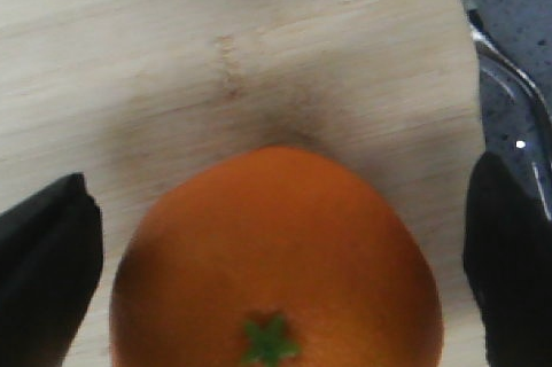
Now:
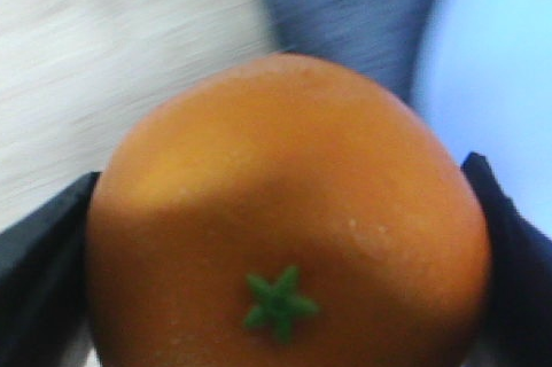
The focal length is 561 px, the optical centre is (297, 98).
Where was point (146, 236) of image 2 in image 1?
moved
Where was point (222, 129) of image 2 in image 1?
moved
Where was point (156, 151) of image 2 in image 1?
moved
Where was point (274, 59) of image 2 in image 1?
moved
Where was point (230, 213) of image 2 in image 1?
moved
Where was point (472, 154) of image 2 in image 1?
on the gripper
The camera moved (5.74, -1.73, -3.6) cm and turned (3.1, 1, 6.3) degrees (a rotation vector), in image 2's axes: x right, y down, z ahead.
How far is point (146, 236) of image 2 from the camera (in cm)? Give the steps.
Same point in image 1: it moved, so can't triangulate
Depth ≈ 8.3 cm
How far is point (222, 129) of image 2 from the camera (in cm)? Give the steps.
Same point in image 1: it moved, so can't triangulate
Depth ≈ 8.5 cm
